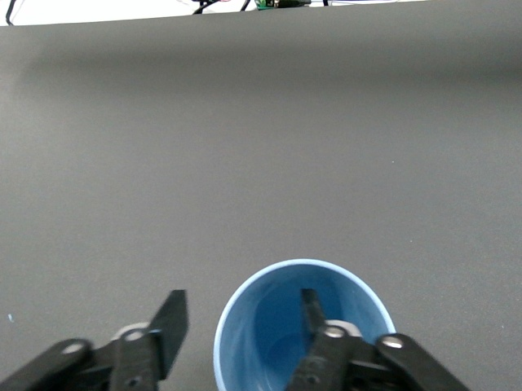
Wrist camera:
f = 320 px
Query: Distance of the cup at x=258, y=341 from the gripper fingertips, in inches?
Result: 2.4 in.
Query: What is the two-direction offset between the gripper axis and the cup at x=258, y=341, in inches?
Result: 0.3 in right and 1.5 in down.
